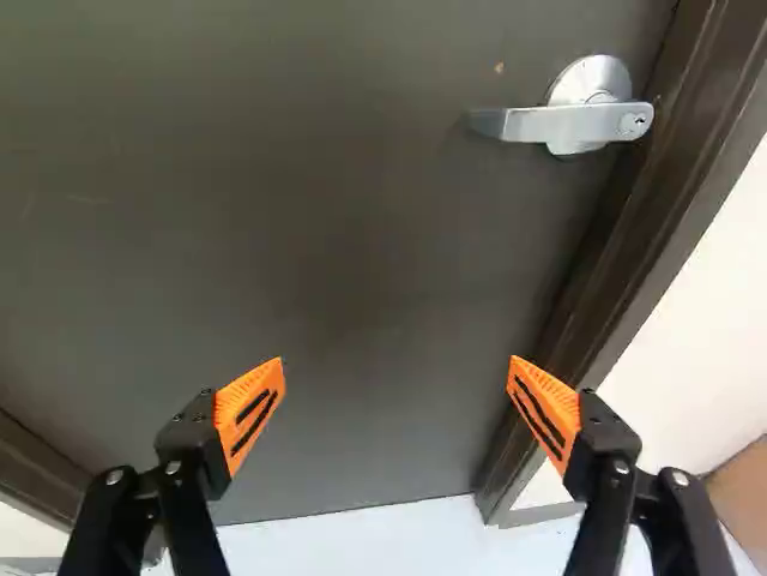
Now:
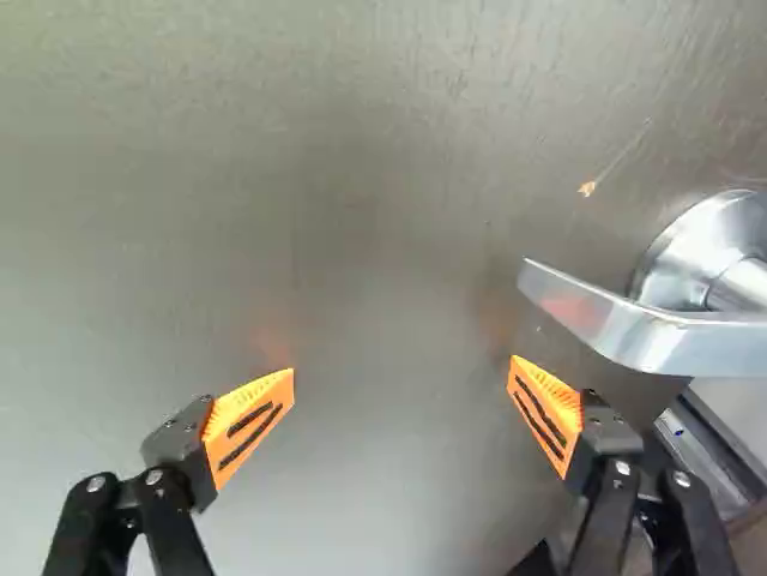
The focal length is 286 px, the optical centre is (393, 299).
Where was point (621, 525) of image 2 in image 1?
on the gripper
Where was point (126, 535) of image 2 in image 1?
on the gripper
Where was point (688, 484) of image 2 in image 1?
on the gripper
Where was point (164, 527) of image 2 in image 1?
on the gripper
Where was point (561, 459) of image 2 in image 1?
on the gripper
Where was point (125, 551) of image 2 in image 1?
on the gripper
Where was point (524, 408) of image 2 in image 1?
on the gripper
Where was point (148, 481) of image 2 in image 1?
on the gripper
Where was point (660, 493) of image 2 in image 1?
on the gripper
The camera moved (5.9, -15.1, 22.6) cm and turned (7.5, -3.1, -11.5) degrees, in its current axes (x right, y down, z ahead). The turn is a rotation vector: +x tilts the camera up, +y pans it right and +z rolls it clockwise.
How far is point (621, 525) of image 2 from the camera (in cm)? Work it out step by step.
Same point in image 1: it moves with the camera, so can't triangulate
Estimated depth ~ 8.4 cm
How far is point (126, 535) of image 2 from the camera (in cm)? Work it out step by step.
Same point in image 1: it moves with the camera, so can't triangulate
Estimated depth ~ 9.5 cm
